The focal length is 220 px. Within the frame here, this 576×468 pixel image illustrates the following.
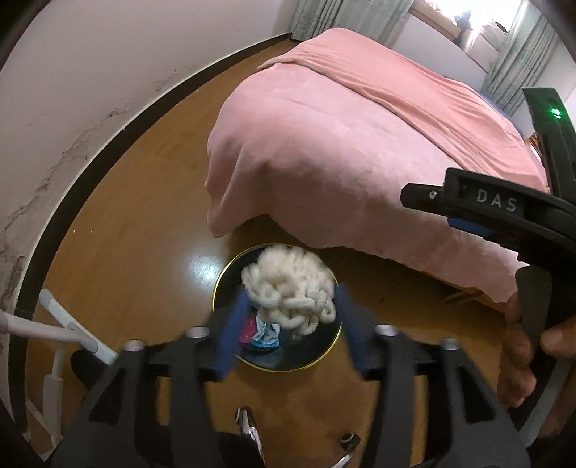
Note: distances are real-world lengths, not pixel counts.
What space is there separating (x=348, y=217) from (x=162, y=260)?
0.53 metres

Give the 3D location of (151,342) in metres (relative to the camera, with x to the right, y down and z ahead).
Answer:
(-0.372, 0.296, 0.468)

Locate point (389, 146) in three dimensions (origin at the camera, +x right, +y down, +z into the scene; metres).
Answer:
(0.203, -0.176, 0.391)

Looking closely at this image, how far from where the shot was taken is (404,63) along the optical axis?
1.13 metres

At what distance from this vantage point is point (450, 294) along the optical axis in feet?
2.42

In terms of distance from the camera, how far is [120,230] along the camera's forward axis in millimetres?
573

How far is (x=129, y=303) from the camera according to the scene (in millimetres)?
494

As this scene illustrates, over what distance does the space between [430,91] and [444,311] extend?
125.5cm

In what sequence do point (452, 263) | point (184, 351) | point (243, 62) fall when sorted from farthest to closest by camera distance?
1. point (243, 62)
2. point (452, 263)
3. point (184, 351)

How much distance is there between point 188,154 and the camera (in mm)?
775

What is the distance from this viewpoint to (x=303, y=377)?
1.769 feet

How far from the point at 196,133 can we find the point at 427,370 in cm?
102.2

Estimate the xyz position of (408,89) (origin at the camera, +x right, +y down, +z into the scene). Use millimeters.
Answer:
(543, -650, 735)

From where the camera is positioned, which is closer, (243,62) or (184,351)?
(184,351)

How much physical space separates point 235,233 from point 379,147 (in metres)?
0.49

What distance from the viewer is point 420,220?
1.147 feet

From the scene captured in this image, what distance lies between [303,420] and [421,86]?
1.65 m

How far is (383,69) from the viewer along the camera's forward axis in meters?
0.76

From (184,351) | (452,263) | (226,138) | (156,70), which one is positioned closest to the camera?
(184,351)

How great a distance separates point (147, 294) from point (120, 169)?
1.697 ft

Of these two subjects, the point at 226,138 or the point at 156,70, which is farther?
the point at 156,70

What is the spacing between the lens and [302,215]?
0.40 meters

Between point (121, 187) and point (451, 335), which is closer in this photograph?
point (121, 187)
